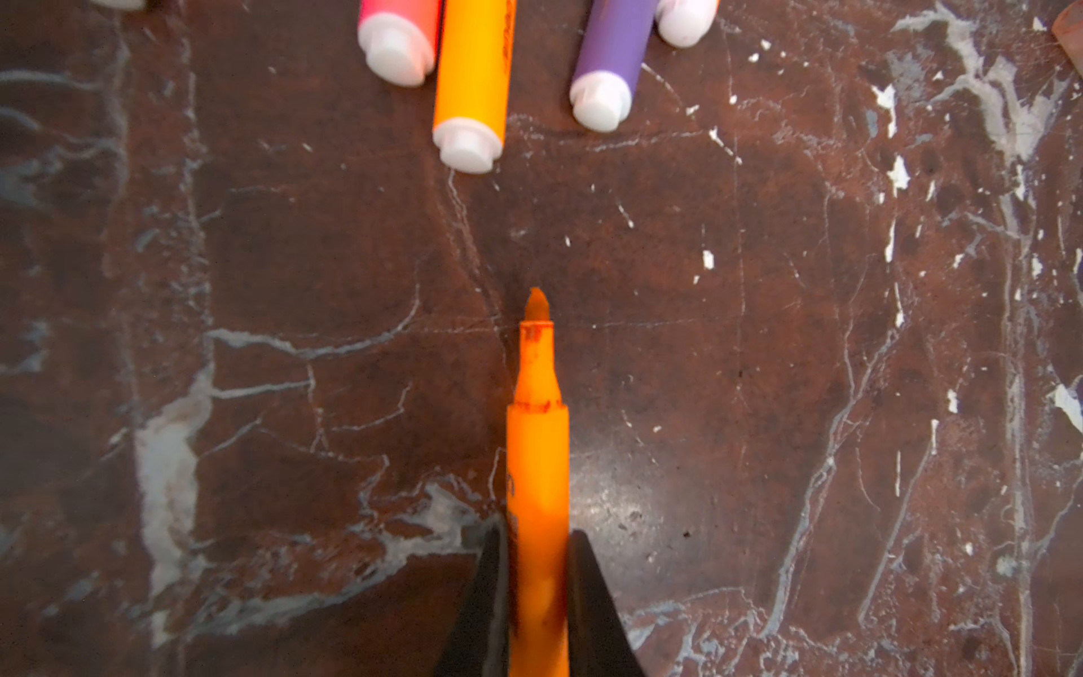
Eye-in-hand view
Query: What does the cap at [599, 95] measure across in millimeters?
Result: The cap at [599, 95]: about 14 millimeters.
